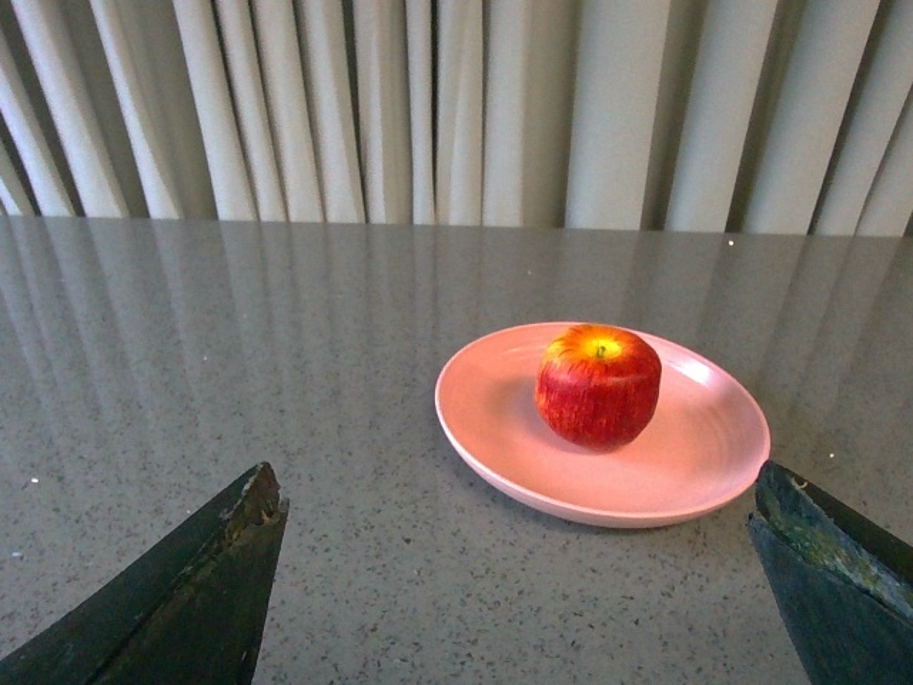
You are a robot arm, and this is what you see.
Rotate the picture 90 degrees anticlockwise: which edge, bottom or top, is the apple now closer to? top
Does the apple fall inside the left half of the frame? no
